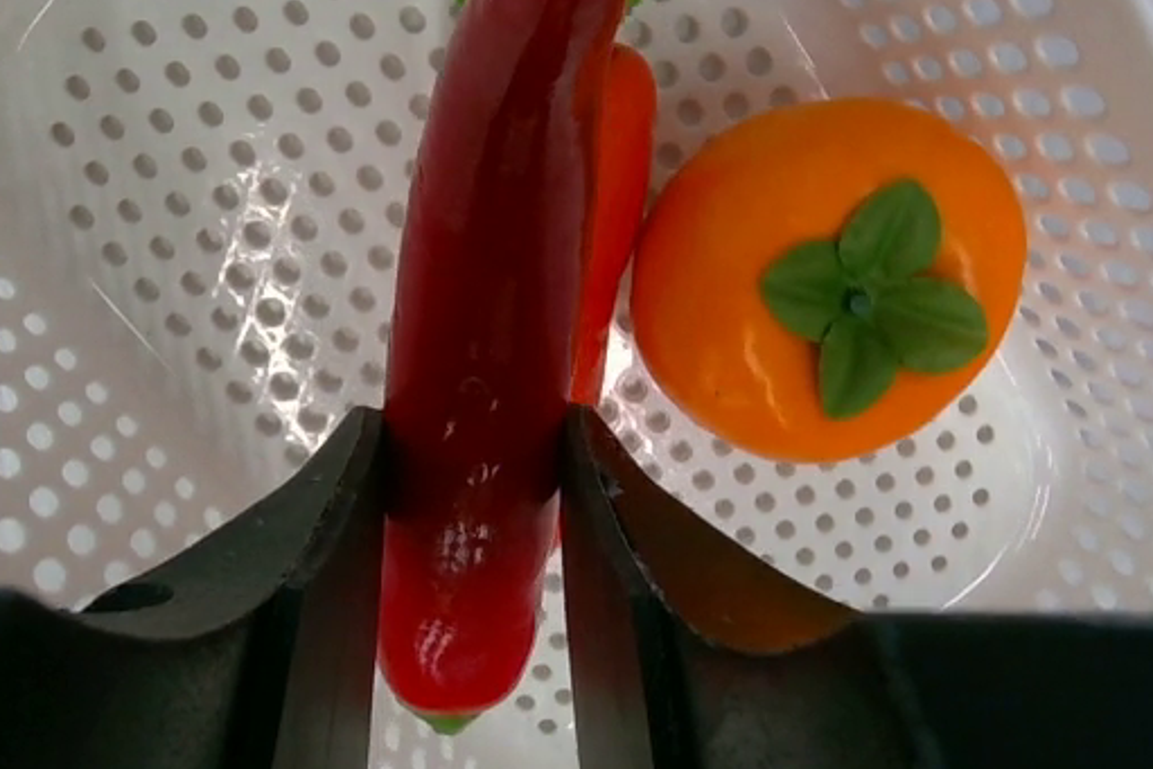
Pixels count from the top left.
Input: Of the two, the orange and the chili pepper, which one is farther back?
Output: the orange
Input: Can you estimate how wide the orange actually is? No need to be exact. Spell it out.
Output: three inches
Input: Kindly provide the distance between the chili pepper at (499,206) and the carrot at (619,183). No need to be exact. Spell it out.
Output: three inches
